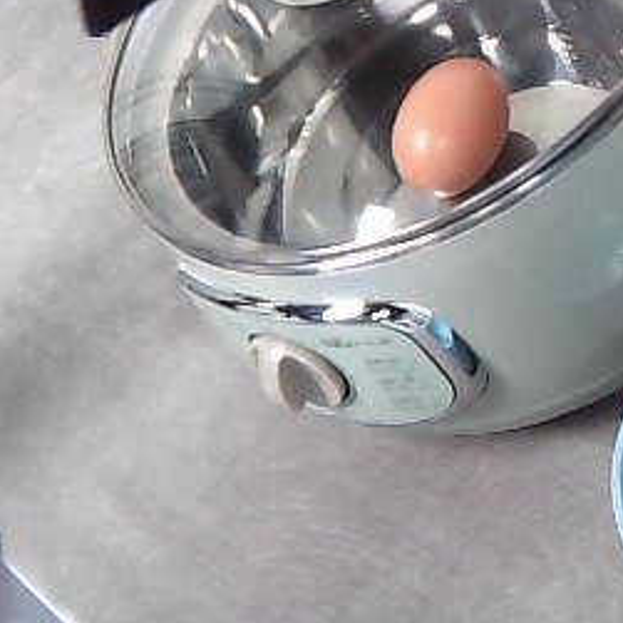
The brown egg has a width of 4.3 cm.
For the brown egg versus the steamer, closer to the camera is the steamer.
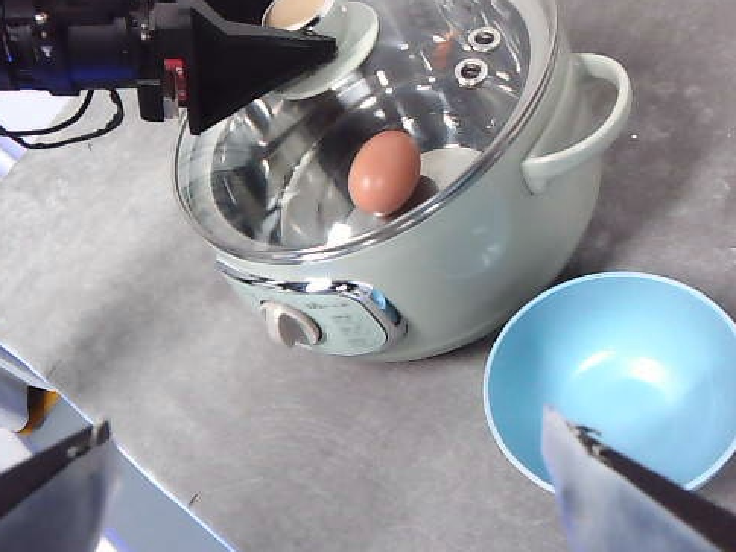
The reddish-brown egg has a width of 4.4 cm.
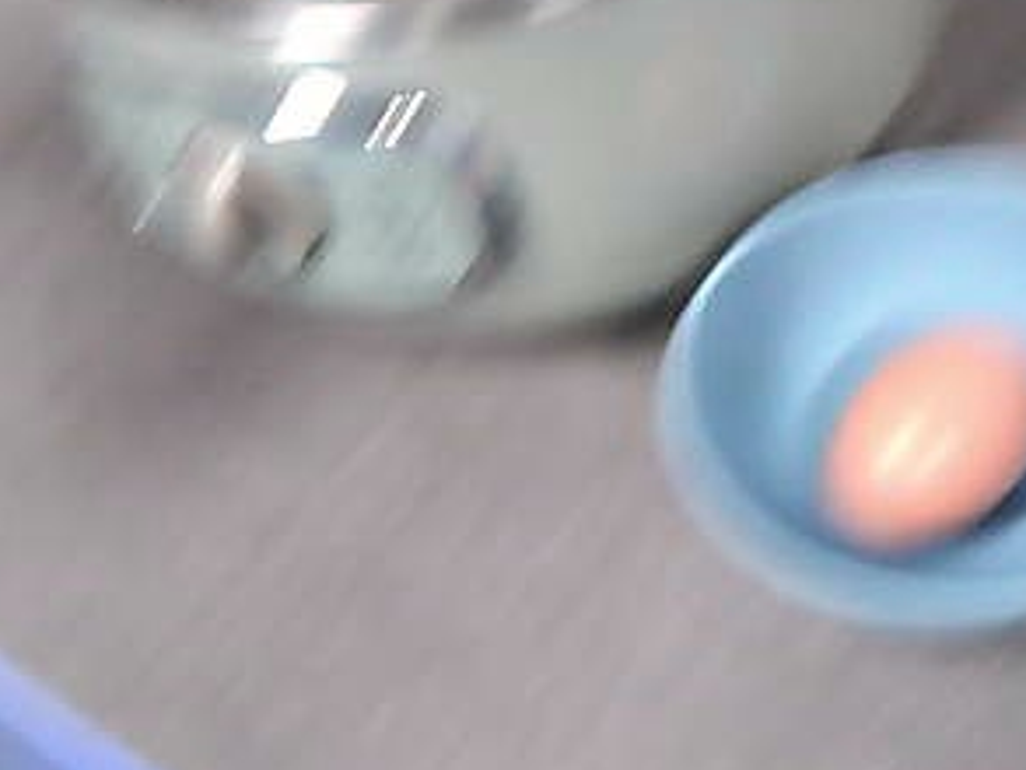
The egg has a width of 4.1 cm.
